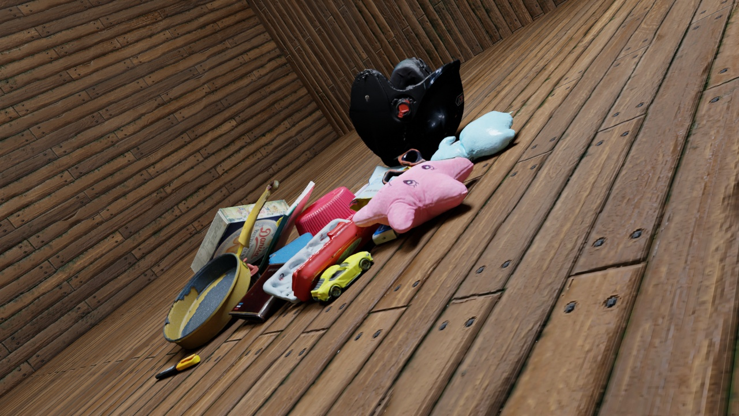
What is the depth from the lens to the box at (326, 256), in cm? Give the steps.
Edges: (263, 289), (377, 225)
Actual size parallel to the image plane ≈ 20.9 cm
Size in pixels = √((377 - 263)² + (289 - 225)²) = 131 px
Focal length ≈ 530 px
Depth = focal length · actual size / size in pixels = 530 · 20.9 / 131 = 84.6 cm
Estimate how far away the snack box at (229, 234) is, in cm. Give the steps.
Edges: (192, 270), (288, 205)
Actual size parallel to the image plane ≈ 25.5 cm
Size in pixels = √((288 - 192)² + (270 - 205)²) = 116 px
Depth = focal length · actual size / size in pixels = 530 · 25.5 / 116 = 116.5 cm
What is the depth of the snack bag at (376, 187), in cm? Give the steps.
Edges: (350, 209), (399, 166)
Actual size parallel to the image plane ≈ 13.3 cm
Size in pixels = √((399 - 350)² + (209 - 166)²) = 65 px
Depth = focal length · actual size / size in pixels = 530 · 13.3 / 65 = 108.4 cm
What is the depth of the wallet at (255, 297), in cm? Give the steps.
Edges: (281, 264), (237, 318)
Actual size parallel to the image plane ≈ 11.9 cm
Size in pixels = √((281 - 237)² + (318 - 264)²) = 70 px
Depth = focal length · actual size / size in pixels = 530 · 11.9 / 70 = 90.1 cm
